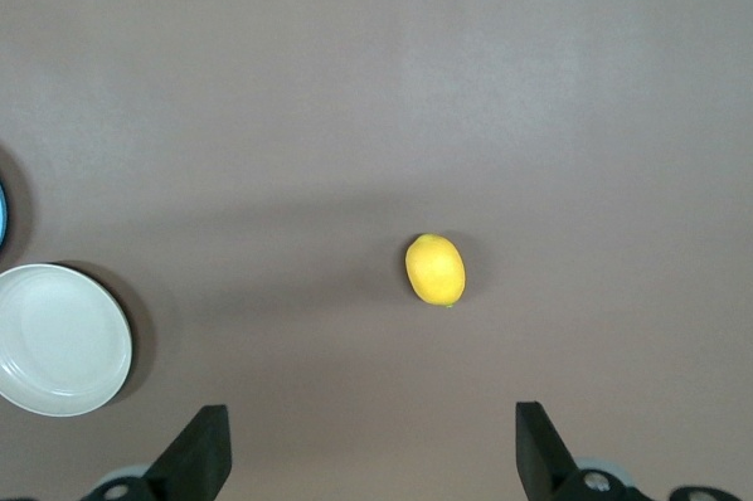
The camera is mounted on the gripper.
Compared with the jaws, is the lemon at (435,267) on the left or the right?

Right

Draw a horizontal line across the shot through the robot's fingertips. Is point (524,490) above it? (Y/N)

N

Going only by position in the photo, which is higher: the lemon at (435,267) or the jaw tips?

The lemon at (435,267)

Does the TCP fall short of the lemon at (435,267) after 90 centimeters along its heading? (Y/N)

N

